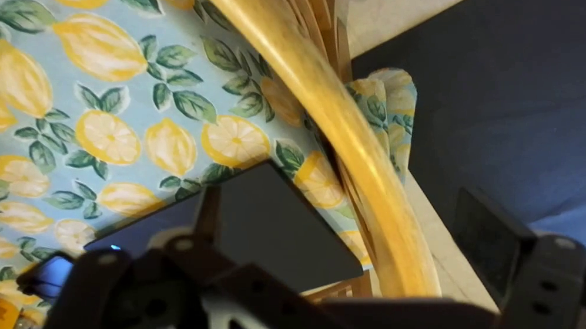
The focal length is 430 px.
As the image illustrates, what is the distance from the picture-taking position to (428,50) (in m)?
1.229

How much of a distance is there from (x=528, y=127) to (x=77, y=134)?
1.290m

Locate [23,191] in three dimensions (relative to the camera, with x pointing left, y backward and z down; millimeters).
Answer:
(369, -566, 37)

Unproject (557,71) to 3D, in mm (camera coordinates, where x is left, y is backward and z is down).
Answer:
(-720, -1229, -256)

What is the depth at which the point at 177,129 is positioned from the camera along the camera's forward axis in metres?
0.476

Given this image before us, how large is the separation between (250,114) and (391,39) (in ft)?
2.838

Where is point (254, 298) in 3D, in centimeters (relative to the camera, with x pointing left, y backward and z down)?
(0.8, -8.8, 2.7)

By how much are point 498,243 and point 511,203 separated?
1582mm

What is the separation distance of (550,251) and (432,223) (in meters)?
1.660

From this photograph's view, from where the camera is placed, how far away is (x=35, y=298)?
2.430ft

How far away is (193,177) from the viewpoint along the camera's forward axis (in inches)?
20.59

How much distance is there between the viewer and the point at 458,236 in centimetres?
16.5

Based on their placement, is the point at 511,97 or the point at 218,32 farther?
the point at 511,97

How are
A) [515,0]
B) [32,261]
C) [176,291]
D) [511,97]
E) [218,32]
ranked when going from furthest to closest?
[511,97] > [515,0] > [32,261] > [218,32] > [176,291]

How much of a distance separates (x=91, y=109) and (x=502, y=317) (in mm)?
475

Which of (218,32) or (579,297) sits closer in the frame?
(579,297)

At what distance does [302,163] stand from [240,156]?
73 mm

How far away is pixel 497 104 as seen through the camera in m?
1.313

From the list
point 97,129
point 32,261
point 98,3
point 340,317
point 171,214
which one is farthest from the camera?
point 32,261

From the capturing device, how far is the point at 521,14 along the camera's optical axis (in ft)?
3.738

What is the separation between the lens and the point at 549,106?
4.264 feet

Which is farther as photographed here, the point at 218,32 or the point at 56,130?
the point at 56,130

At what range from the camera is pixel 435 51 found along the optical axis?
1.230 meters
